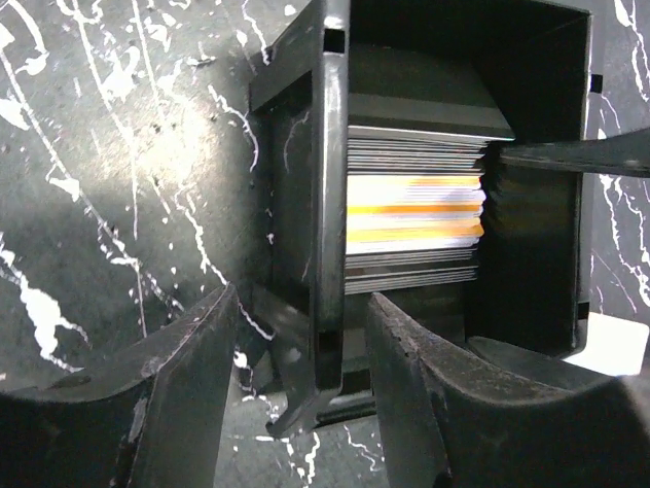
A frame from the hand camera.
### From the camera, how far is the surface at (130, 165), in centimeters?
The depth is 18.0 centimeters.

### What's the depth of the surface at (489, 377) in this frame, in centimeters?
It's about 7.5 centimeters away.

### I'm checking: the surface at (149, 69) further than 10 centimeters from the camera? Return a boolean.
true

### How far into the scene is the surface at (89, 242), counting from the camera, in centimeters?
17.6 centimeters from the camera.

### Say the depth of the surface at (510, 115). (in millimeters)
Roughly 201 millimeters.

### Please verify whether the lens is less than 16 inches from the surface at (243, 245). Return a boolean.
true

